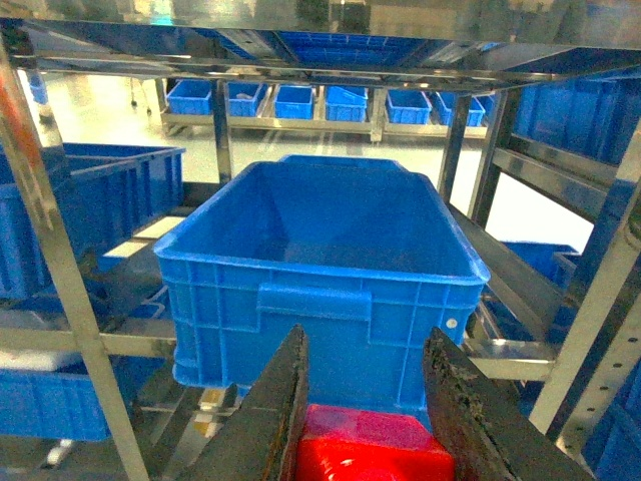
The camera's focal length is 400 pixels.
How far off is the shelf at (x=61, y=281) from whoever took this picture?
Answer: 49.3cm
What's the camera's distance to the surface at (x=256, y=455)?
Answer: 6.1cm
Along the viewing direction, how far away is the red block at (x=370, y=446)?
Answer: 7.6cm
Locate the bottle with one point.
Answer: Bottle not visible
